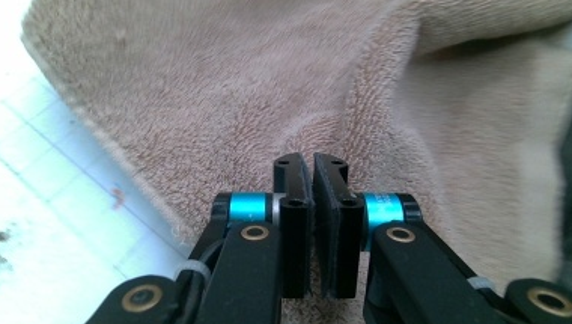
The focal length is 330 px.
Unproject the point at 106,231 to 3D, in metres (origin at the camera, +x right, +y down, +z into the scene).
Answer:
(-0.076, 0.029, 0.134)

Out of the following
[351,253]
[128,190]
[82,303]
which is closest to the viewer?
[351,253]

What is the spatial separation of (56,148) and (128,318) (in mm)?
138

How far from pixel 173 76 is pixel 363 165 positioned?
105 mm

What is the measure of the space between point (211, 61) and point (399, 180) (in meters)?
0.11

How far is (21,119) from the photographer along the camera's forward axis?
16.2cm

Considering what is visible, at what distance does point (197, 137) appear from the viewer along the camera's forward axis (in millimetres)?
143

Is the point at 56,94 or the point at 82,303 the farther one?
the point at 56,94

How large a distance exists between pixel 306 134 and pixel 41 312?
12.7 centimetres

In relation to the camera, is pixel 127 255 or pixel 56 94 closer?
pixel 127 255

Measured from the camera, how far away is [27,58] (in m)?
0.18

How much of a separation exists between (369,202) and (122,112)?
0.12 m

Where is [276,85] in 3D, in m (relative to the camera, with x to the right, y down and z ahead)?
(-0.005, -0.040, 0.170)

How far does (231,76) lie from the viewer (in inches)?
6.72

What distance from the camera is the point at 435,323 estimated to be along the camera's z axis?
5.0 cm

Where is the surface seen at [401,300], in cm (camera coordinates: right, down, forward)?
(2.1, 2.5, 6.0)

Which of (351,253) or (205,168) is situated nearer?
(351,253)

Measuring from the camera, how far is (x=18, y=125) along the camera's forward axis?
0.527 feet

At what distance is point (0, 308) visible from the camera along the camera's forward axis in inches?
4.62

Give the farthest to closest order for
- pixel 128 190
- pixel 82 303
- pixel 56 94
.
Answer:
pixel 56 94
pixel 128 190
pixel 82 303

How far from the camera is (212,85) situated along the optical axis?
16.6 centimetres

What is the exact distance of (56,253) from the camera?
0.421ft

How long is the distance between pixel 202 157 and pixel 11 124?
0.362 feet
